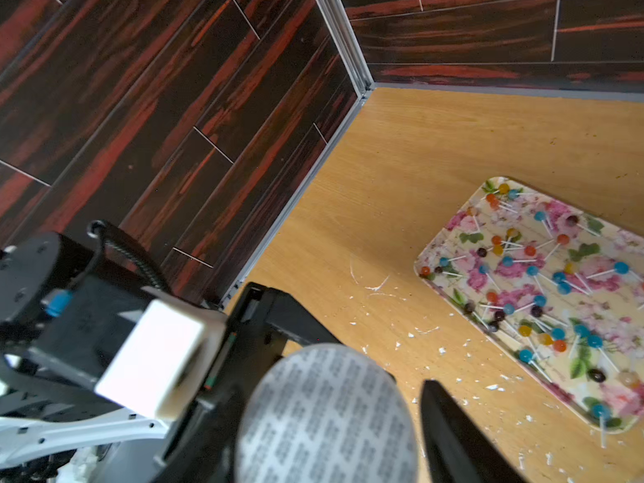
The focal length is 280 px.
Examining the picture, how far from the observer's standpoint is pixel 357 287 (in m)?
0.53

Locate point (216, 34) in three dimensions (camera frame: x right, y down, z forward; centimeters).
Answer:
(-20.9, -38.3, 55.5)

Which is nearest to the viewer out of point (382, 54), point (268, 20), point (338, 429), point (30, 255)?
point (338, 429)

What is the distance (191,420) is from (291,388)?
4.02 inches

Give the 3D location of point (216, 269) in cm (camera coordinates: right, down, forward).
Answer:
(-27.4, 6.8, 73.5)

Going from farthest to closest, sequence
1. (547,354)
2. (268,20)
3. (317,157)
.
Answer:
(317,157) > (268,20) > (547,354)

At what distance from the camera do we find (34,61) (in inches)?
16.35

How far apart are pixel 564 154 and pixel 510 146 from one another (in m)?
0.08

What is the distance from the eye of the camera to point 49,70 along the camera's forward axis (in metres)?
0.43

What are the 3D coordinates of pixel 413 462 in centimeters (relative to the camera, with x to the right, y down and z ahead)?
(2.6, 5.9, 7.9)

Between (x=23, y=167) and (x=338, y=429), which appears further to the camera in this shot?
(x=23, y=167)

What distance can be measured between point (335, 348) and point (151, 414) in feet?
0.21

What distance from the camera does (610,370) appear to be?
12.27 inches

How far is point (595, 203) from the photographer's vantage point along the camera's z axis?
1.282ft

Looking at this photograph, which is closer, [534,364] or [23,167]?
[534,364]

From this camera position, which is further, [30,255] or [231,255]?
[231,255]

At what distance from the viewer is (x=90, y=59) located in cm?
45.2

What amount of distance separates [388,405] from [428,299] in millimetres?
402

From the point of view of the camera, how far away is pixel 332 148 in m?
0.78

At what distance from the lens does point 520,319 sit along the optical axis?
0.38 m

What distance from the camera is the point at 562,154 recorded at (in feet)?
1.45

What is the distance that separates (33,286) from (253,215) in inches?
24.45

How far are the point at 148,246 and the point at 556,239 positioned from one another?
742mm
